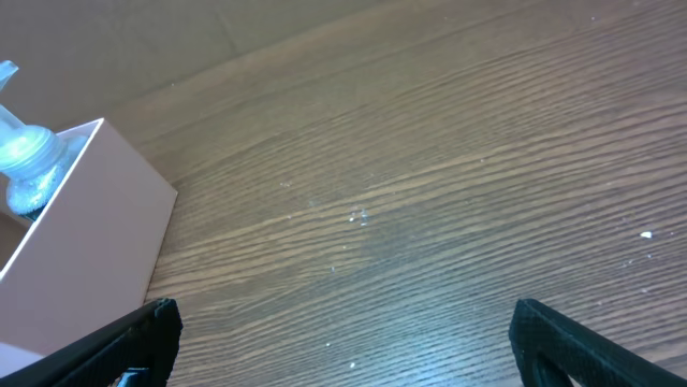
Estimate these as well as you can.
<question>Moving forward 0.08 m along where it's aimed, does the hand stay short of the bottle? Answer in JSON.</question>
<answer>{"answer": true}</answer>
<question>To center the gripper on the bottle, go left or right? Answer in JSON.</question>
<answer>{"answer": "left"}</answer>
